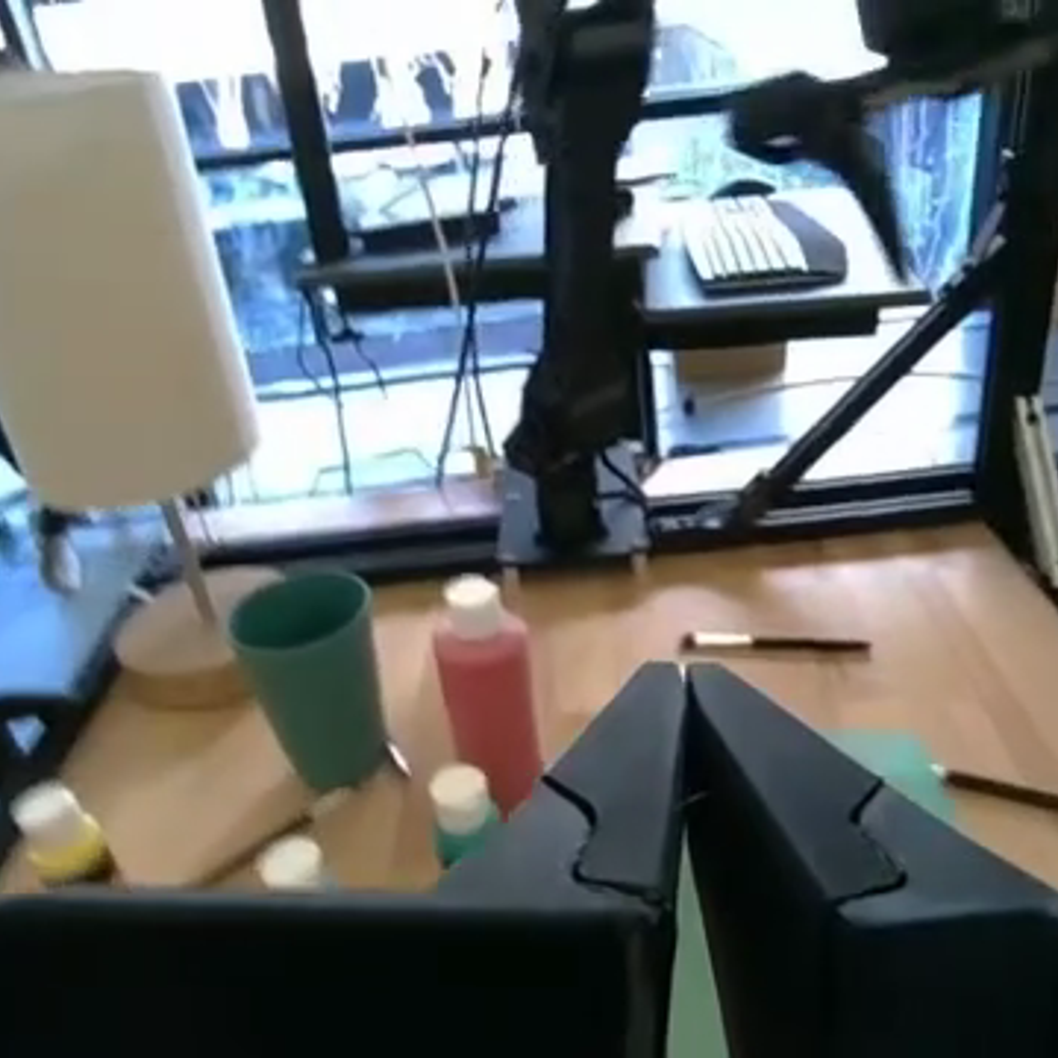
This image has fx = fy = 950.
In a left-to-right scan of the image, is the green cup met before or after the midpoint?
Before

If you stood in front of the camera facing into its lens, which hand would be on the side of the green cup: right or left?
Right

